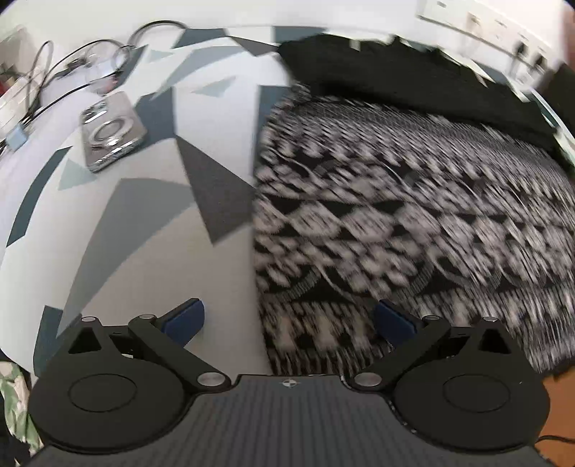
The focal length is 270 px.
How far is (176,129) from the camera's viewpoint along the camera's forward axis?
239mm

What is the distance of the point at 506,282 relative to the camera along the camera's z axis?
0.508 feet

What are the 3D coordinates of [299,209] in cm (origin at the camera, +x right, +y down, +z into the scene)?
(0.7, -1.9, 18.3)

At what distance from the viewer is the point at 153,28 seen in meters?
0.37

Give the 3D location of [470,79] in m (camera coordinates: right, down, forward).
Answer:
(0.310, -0.269, 0.319)

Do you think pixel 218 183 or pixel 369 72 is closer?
pixel 218 183

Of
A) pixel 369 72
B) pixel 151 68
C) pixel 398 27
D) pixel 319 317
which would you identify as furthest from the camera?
pixel 398 27

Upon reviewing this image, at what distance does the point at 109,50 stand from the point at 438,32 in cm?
72.3

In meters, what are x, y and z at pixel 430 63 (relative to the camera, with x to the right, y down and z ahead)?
(0.234, -0.288, 0.327)

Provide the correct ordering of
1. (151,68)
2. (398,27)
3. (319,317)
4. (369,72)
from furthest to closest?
(398,27) → (151,68) → (369,72) → (319,317)

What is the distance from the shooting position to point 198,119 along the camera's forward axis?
24.5 centimetres

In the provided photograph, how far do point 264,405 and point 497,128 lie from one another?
1.287 feet

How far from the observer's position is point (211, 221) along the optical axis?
0.18 m

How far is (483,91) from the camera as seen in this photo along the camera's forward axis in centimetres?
28.9

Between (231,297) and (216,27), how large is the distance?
530mm

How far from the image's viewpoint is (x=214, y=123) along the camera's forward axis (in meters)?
0.24

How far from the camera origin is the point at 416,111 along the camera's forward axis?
0.25m

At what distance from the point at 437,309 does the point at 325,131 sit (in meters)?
0.17

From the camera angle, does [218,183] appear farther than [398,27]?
No

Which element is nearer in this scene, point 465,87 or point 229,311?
point 229,311

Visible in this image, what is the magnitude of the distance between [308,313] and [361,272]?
42 mm

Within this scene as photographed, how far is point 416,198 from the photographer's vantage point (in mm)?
190

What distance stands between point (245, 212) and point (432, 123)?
220 millimetres
